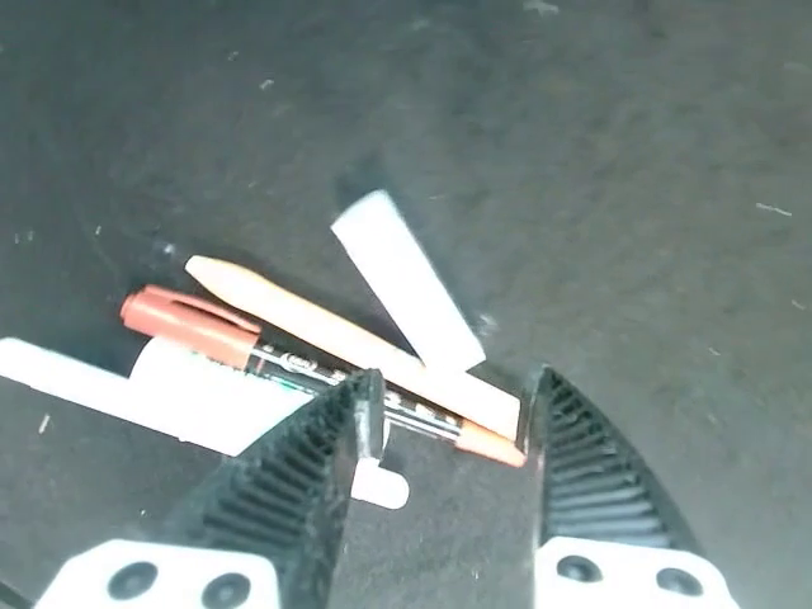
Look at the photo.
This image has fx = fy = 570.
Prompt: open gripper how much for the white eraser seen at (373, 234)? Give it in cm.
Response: 2.0 cm

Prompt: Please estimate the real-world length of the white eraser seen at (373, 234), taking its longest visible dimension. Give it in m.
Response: 0.067 m

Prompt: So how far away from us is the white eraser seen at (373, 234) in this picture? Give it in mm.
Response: 183 mm

